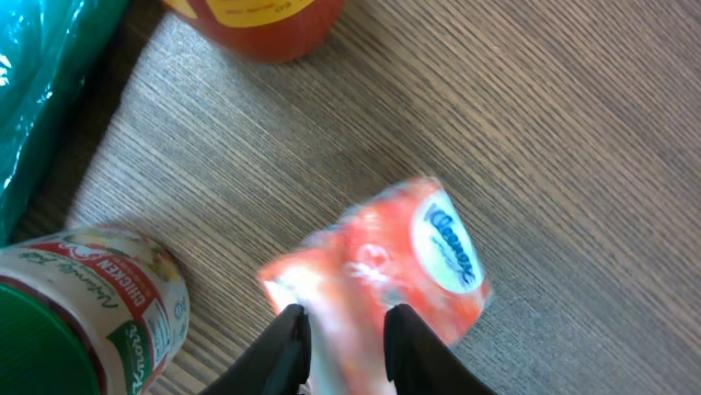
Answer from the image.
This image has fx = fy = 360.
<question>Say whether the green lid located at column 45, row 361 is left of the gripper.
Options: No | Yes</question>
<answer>Yes</answer>
